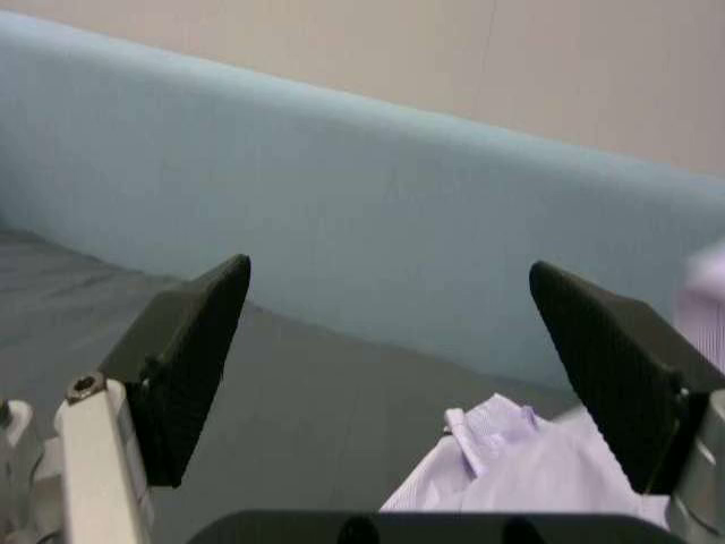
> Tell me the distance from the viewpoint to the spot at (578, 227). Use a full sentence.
Measured from the camera, the spot at (578, 227) is 0.661 m away.
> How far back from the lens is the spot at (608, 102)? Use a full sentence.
The picture puts the spot at (608, 102) at a depth of 0.641 m.
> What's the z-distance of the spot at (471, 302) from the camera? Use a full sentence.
The estimated depth of the spot at (471, 302) from the camera is 0.735 m.
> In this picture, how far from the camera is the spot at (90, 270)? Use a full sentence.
The depth of the spot at (90, 270) is 0.778 m.
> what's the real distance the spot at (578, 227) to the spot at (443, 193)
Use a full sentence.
The direct distance between the spot at (578, 227) and the spot at (443, 193) works out to 0.246 m.
